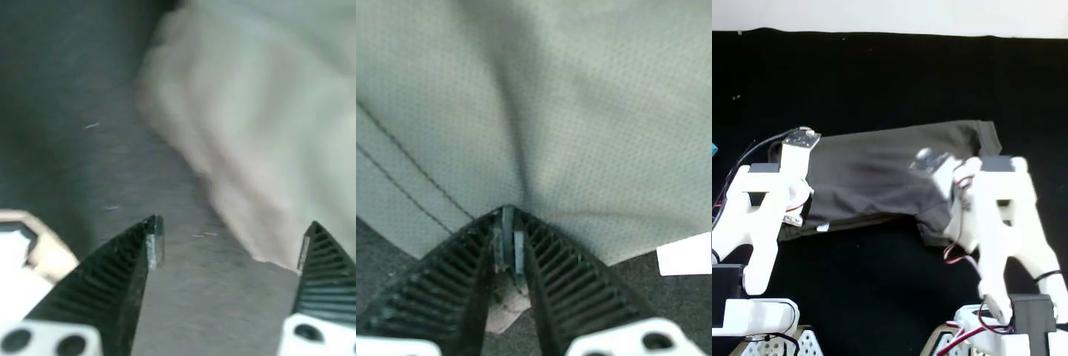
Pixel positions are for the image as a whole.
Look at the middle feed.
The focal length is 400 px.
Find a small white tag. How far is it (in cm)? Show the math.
Pixel: (685, 255)
Endpoints: (657, 255), (711, 253)
Span in pixels = sqrt((711 - 657)**2 + (255 - 253)**2) = 54 px
True span ~ 1.7 cm
Depth = focal length * true span / span in pixels = 400 * 1.7 / 54 = 12.6 cm
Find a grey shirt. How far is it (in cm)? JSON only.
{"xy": [628, 115], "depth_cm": 12.5}
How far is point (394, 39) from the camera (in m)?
0.110
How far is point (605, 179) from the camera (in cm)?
12.8
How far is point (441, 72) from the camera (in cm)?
11.5
